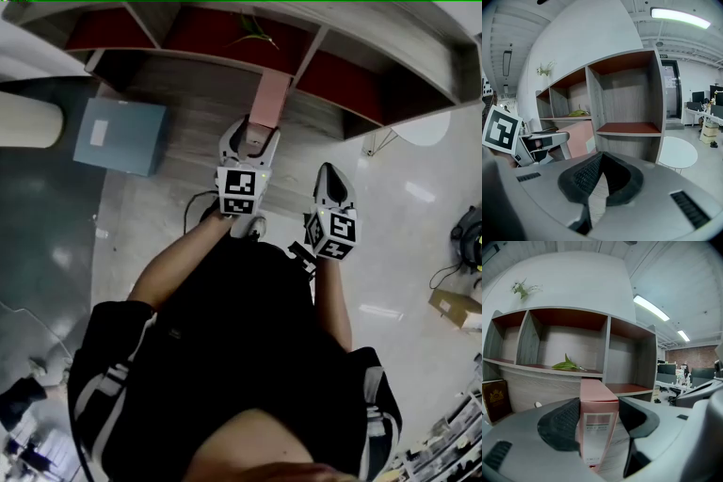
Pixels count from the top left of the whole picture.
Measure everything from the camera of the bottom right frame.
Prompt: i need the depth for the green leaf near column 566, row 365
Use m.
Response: Roughly 0.232 meters

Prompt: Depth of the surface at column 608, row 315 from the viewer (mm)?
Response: Roughly 229 millimeters

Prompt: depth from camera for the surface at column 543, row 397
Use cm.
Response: Roughly 27.1 centimeters

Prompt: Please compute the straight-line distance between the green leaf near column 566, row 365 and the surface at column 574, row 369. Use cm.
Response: Roughly 3.4 centimeters

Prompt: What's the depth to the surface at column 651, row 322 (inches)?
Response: Roughly 88.7 inches

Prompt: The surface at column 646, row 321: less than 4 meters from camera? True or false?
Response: True

